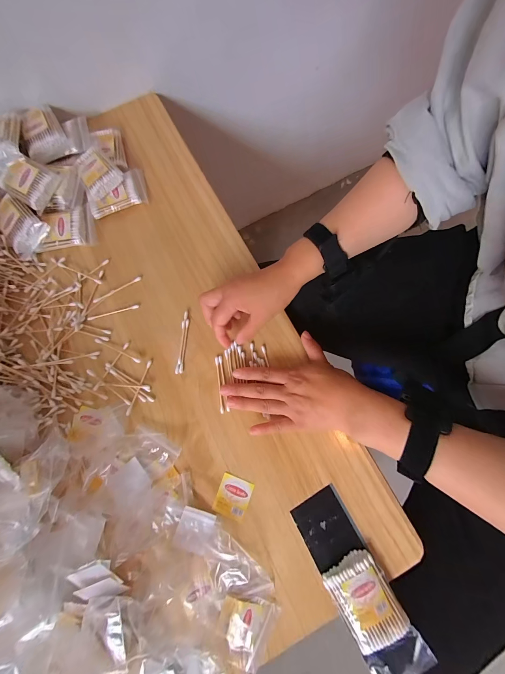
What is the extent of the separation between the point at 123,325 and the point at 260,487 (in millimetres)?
277

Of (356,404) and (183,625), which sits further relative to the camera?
(183,625)

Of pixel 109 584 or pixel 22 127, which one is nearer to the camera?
pixel 109 584

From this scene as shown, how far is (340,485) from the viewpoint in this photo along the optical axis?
12.81 inches

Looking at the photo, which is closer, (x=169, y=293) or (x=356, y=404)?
(x=356, y=404)

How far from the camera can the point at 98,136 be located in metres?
0.41

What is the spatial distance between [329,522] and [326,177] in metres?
1.01

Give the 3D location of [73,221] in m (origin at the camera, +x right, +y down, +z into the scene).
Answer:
(-0.263, -0.170, 0.378)

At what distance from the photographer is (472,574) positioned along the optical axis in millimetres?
464

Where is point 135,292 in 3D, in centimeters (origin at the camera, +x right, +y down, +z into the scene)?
(-16.7, -6.5, 37.5)

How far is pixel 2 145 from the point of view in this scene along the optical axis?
34.9 cm

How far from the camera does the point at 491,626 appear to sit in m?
0.40

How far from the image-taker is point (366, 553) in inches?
12.19

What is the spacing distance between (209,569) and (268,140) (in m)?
0.88

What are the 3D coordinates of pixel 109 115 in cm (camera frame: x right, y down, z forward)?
(-24.6, -38.0, 42.9)

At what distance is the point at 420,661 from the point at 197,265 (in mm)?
518

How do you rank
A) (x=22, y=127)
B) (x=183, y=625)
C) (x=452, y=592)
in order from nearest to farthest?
(x=183, y=625) < (x=22, y=127) < (x=452, y=592)

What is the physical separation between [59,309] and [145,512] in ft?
0.95

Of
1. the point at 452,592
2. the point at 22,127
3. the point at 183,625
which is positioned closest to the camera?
the point at 183,625

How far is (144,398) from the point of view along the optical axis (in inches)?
13.70

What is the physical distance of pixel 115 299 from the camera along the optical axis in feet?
1.22

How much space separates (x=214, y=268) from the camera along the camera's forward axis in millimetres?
385

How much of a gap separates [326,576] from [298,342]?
261 mm
